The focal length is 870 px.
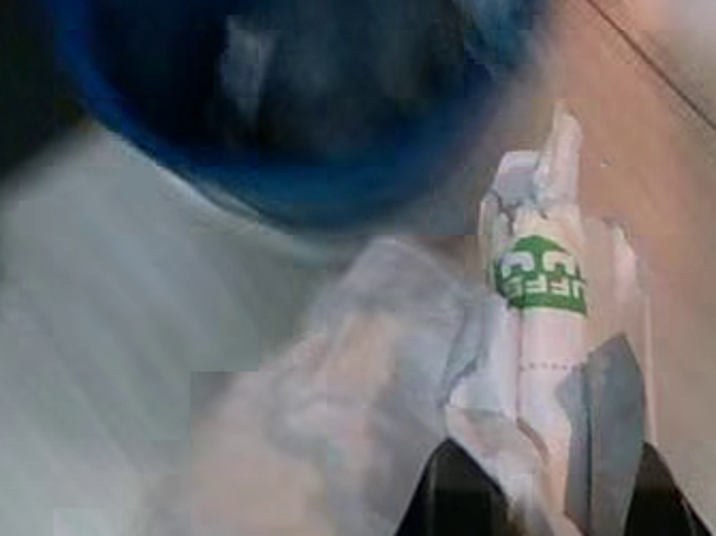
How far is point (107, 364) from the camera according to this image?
72.8cm

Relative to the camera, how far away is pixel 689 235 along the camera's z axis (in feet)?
2.156

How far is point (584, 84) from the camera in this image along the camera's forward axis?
0.716m

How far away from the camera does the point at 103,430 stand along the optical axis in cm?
71.4

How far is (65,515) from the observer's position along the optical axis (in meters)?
0.702

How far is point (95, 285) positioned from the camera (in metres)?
0.755

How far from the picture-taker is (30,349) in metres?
0.752
